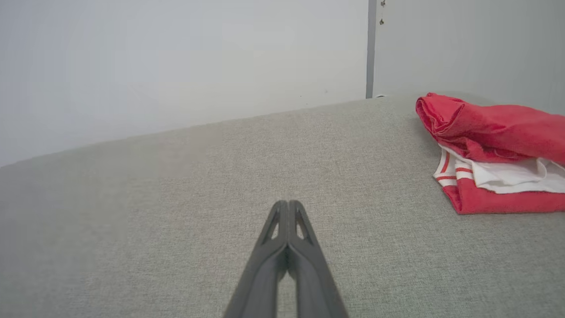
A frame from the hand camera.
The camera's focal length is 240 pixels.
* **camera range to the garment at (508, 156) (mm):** 220
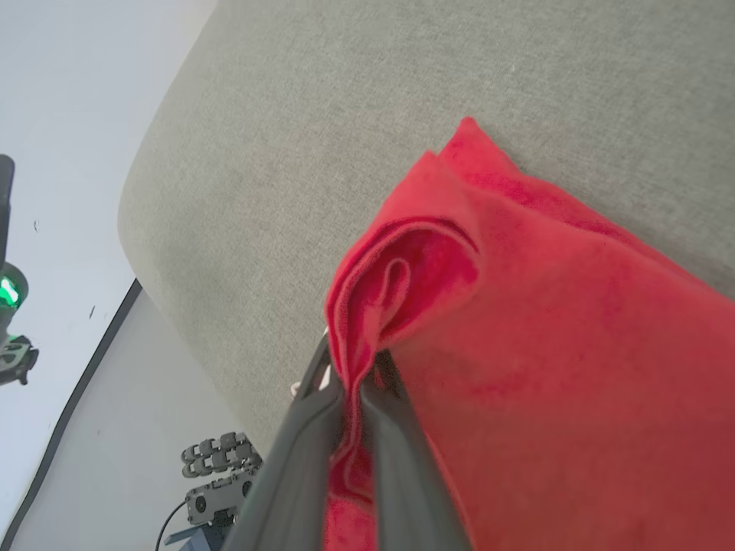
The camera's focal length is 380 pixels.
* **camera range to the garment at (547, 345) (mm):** 155
